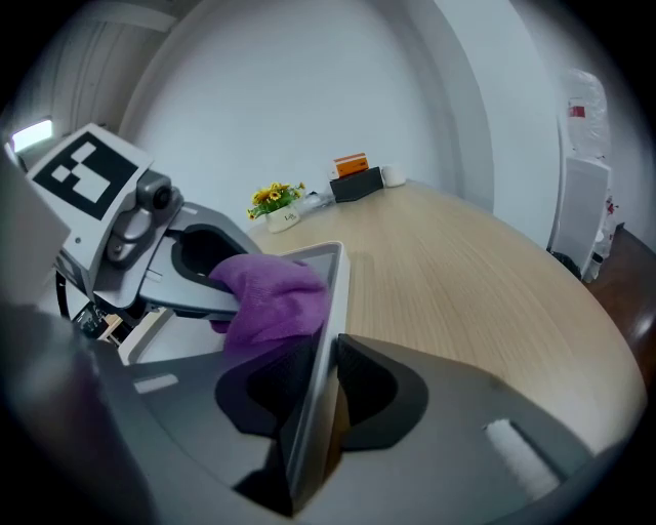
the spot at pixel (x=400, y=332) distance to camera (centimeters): 11.2
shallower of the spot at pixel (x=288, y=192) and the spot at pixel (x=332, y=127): spot at pixel (x=288, y=192)
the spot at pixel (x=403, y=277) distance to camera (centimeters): 16.2
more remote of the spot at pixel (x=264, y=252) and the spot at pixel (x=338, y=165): spot at pixel (x=338, y=165)
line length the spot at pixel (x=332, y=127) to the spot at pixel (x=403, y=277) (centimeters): 83.4
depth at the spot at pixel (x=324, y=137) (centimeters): 67.2
